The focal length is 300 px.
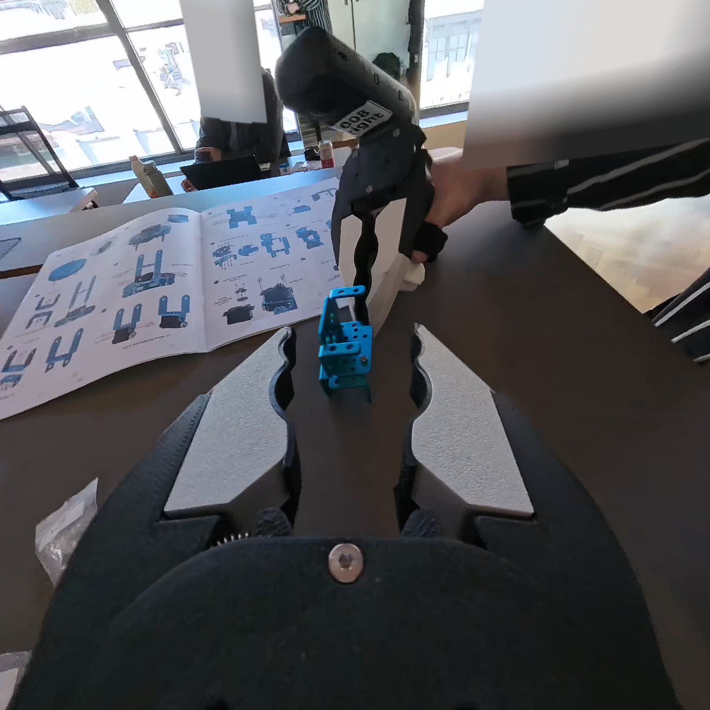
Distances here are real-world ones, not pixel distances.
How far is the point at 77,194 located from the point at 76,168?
196.1cm

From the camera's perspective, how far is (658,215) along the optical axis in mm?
2022

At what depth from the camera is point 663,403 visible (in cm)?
18.9

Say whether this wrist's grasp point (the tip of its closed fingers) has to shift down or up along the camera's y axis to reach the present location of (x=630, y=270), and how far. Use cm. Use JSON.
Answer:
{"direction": "up", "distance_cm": 47.7}

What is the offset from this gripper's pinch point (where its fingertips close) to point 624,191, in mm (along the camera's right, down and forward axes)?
(254, -139, 127)

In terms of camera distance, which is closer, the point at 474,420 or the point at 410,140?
the point at 474,420

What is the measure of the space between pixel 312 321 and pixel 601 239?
243.3cm

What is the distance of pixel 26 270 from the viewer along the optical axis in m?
0.394

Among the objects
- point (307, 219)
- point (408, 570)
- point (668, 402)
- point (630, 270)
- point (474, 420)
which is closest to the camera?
point (408, 570)

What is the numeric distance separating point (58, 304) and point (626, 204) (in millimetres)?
602

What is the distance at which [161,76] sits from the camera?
2.492 metres

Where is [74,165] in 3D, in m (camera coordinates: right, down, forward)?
(-2.703, -1.830, 2.871)

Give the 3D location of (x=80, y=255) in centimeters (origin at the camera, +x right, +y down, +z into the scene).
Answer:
(-35.7, -12.9, 38.7)

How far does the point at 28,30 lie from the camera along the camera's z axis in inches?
86.60

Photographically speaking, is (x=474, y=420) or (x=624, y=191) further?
(x=624, y=191)

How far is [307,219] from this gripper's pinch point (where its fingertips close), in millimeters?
293

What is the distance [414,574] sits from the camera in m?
0.049

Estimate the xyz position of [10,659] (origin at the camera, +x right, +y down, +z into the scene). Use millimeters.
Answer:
(-166, 147, 144)

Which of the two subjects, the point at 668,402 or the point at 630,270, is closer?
the point at 668,402

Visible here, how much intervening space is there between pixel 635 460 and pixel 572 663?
18.6 centimetres

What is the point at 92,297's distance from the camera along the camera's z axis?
320 millimetres

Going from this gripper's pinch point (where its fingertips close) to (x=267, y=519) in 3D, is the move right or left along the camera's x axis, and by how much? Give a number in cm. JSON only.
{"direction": "left", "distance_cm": 1.7}

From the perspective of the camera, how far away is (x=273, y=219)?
1.312 ft

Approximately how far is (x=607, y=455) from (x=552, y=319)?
0.112 m

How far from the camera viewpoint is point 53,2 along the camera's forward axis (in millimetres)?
2123

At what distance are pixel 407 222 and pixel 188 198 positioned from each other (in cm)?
43.3

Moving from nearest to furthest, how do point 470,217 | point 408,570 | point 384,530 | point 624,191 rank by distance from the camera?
1. point 408,570
2. point 384,530
3. point 624,191
4. point 470,217
